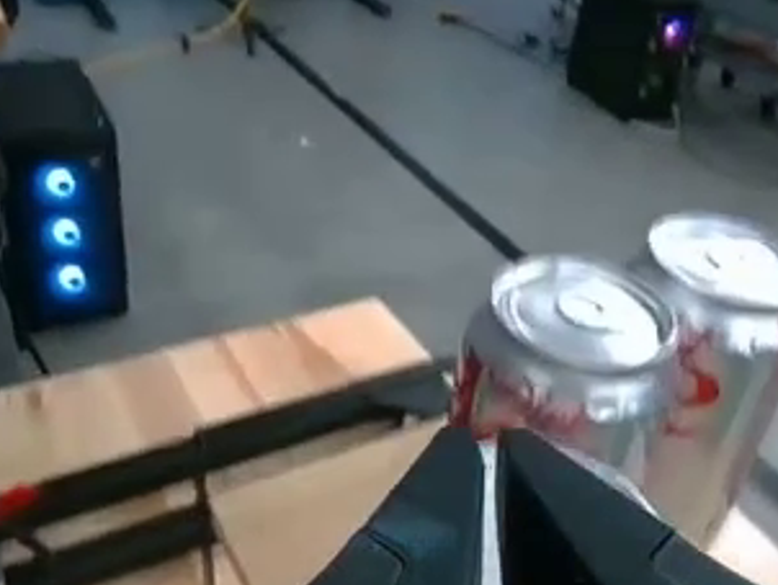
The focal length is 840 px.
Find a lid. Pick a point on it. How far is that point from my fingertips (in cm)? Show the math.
Where the fingertips would meet: pixel (506, 467), depth ≈ 10.9 cm
Lid: pixel (575, 307), depth ≈ 24.1 cm
Ahead = object depth - fingertip depth = 24.1 - 10.9 = 13.2 cm
Right of the fingertips ≈ 3.3 cm
Down from the fingertips ≈ -2.3 cm
Straight-line distance = sqrt(ahead^2 + right^2 + down^2) = sqrt(13.2^2 + 3.3^2 + (-2.3)^2) = 13.8 cm
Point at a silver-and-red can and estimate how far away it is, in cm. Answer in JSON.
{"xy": [730, 274], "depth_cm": 26.5}
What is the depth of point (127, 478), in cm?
49.4
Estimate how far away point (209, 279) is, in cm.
213.6
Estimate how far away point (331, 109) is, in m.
3.111
